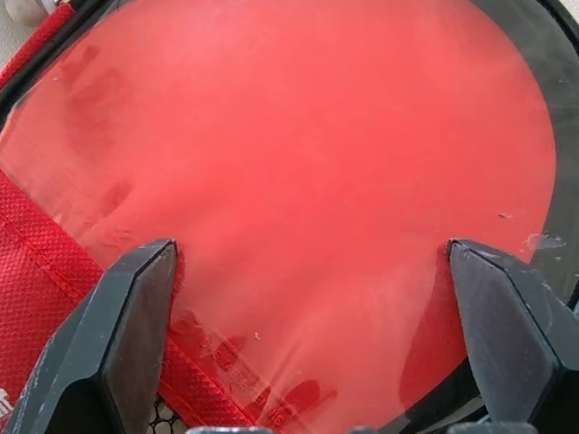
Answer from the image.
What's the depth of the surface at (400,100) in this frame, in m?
0.153
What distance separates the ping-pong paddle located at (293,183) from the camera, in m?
0.140
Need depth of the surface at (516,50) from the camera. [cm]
16.0
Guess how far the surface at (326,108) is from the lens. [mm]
151
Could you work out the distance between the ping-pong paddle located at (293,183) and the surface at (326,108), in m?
0.029
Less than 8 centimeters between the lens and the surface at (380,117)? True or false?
false
